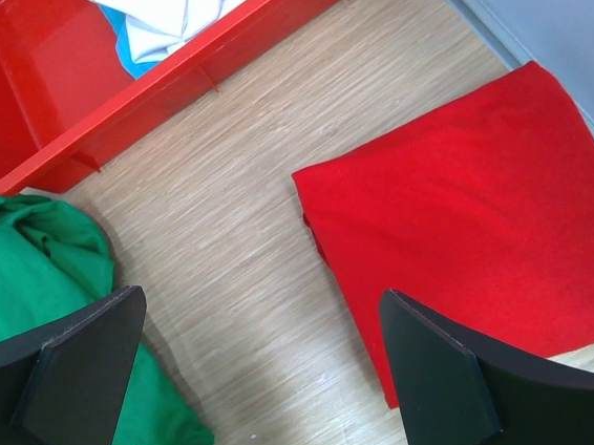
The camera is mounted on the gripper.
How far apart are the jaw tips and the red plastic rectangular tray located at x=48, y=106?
42.1 centimetres
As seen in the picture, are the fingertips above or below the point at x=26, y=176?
Below
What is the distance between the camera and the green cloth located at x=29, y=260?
33.4 centimetres
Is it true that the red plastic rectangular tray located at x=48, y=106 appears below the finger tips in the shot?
No
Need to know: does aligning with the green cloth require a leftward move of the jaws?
Yes
